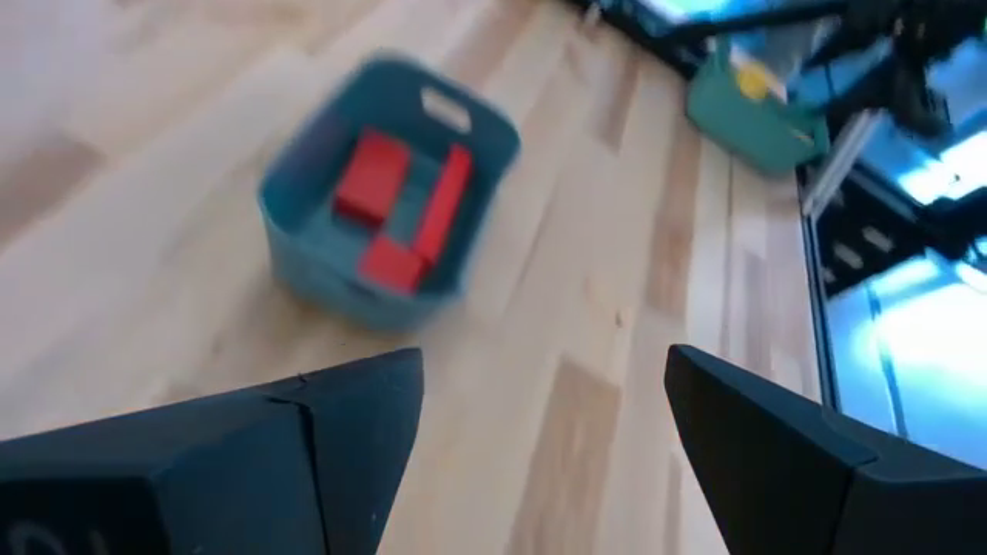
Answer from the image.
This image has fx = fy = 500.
Input: Seen from the wrist camera, if the arm fetches the block at (372, 182) and brings it back to the gripper's starting point, is the trip back a move to the left?
A) no
B) yes
Output: A
Input: To get the block at (372, 182) farther from the gripper, should someone slide it left or right in the camera image?
A) left
B) right
Output: A
